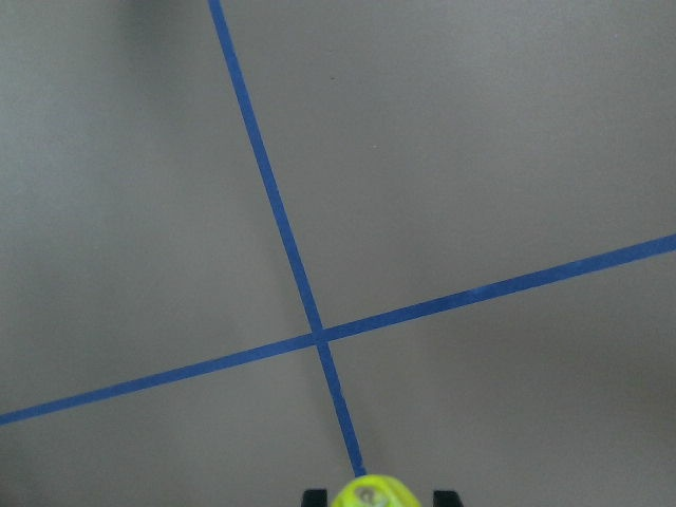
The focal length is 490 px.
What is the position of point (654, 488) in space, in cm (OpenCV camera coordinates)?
(21.0, 15.7, 32.1)

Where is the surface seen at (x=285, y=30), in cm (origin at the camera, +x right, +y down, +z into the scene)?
(-4.1, -17.4, 38.3)

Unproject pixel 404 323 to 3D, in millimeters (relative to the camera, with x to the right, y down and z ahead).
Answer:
(49, 54, 365)

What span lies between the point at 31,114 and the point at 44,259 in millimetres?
138

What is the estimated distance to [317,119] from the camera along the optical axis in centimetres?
37.9

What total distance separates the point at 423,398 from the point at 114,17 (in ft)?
1.36

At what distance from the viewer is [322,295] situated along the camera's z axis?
0.38m

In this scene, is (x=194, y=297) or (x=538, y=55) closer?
(x=538, y=55)

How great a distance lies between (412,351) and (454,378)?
3.6 cm

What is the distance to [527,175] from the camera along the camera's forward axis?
336 millimetres

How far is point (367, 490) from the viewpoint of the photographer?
0.477 ft

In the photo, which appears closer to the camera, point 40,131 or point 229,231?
point 229,231

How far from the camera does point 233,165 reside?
0.40m

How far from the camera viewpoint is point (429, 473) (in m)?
0.36

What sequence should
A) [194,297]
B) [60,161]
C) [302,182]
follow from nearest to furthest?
[302,182], [194,297], [60,161]

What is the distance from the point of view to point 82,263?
449mm

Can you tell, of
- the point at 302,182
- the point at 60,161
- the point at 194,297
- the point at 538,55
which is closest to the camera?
the point at 538,55

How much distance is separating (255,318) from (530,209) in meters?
0.23

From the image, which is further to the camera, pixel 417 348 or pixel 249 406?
pixel 249 406

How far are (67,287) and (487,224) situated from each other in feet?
1.25

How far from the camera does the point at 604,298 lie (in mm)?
325

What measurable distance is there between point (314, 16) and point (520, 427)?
341 mm

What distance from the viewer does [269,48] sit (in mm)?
387
